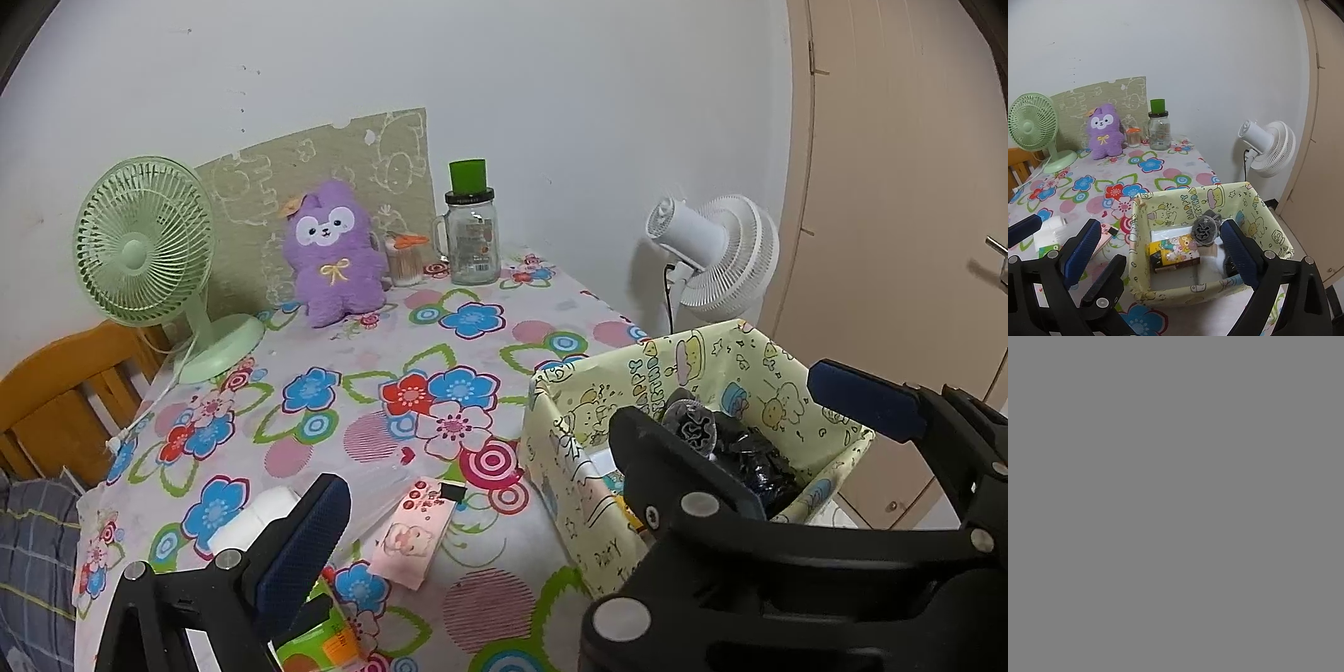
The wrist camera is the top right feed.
From the box @ (1276, 232), how far is pixel (1241, 170)? -> 82.6 cm
In terms of distance from the camera, does pixel (1172, 152) exceed the box @ (1276, 232)? Yes or no? -> Yes
Is it the case that the plush @ (1105, 132) lies farther from the camera than pixel (1093, 194)? Yes or no? -> Yes
